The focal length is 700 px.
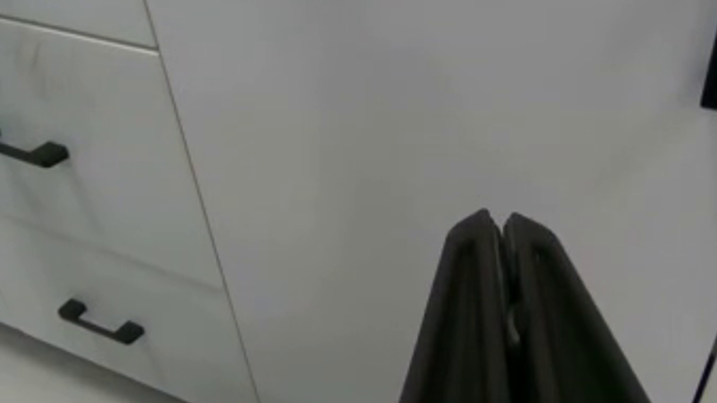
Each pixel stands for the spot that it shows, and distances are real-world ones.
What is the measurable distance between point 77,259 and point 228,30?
1.221ft

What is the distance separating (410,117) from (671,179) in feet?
0.506

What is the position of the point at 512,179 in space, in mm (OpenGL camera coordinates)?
(92, 13, -401)

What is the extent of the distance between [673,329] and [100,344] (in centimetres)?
64.3

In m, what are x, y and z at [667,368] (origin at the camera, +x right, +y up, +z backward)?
(0.193, -0.104, -0.404)

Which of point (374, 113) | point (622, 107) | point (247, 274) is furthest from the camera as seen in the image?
point (247, 274)

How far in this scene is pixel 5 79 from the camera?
0.598m

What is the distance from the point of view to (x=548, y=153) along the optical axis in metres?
0.377

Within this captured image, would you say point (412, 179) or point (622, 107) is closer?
point (622, 107)

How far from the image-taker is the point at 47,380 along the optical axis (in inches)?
37.82

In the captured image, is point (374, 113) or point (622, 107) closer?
point (622, 107)

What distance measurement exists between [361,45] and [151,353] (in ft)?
1.599

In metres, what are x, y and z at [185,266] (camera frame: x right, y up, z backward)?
(-0.146, -0.058, -0.624)

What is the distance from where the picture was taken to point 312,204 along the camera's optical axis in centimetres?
49.8

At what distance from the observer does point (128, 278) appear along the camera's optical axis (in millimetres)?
691

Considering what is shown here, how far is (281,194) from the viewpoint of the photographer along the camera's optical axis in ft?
1.672

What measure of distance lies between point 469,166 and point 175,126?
22.7 cm

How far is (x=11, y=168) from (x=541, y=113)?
0.513 meters

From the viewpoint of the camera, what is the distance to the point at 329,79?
1.407 ft

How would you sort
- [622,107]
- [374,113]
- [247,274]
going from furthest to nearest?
[247,274]
[374,113]
[622,107]

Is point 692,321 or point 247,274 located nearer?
point 692,321

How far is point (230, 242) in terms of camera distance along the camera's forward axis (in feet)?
1.882

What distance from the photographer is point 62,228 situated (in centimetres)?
69.5
